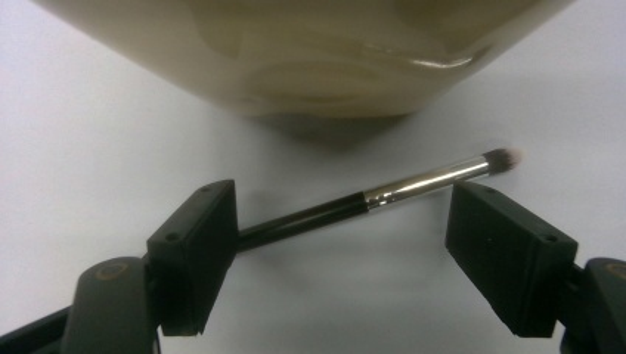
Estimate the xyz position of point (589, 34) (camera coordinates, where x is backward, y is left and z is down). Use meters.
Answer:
(-0.105, -0.091, -0.047)

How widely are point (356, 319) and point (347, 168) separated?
5.4cm

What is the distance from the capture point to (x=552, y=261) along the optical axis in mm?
61

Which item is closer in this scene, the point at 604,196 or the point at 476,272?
the point at 476,272

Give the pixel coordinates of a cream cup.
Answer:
(310,59)

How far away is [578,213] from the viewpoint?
0.107 meters

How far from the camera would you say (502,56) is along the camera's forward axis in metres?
0.107

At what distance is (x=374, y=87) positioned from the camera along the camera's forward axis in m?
0.089

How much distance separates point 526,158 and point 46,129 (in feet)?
0.567

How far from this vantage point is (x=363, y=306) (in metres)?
0.114

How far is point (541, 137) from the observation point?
0.107 meters

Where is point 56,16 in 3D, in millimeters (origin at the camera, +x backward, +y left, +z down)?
(-113, 90, -57)

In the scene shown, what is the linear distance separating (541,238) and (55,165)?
15.3cm

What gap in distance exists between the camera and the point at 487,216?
75mm

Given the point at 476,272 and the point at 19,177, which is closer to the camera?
the point at 476,272

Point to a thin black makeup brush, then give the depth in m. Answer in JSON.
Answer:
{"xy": [384, 193], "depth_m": 0.111}

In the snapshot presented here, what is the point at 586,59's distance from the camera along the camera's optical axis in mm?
106

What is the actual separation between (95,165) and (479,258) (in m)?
0.130
